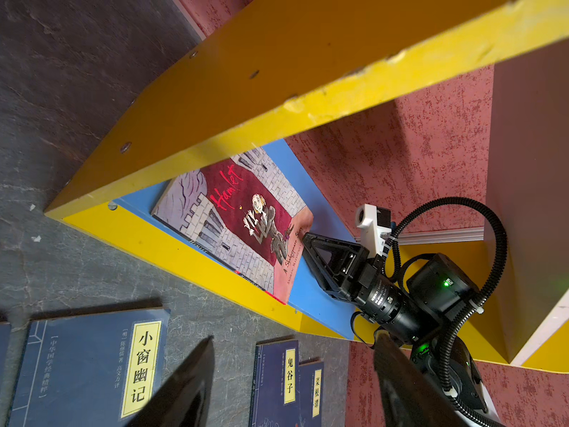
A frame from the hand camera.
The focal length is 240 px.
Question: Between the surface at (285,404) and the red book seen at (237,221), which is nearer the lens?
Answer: Pretty sure it's the red book seen at (237,221).

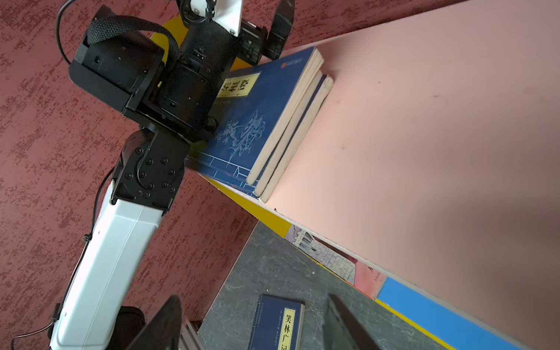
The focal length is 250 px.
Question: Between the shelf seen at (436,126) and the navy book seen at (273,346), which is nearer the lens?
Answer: Pretty sure it's the shelf.

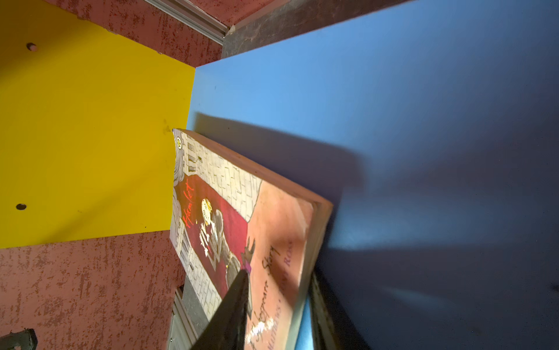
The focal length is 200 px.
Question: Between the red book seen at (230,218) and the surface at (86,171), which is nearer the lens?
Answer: Pretty sure it's the red book seen at (230,218).

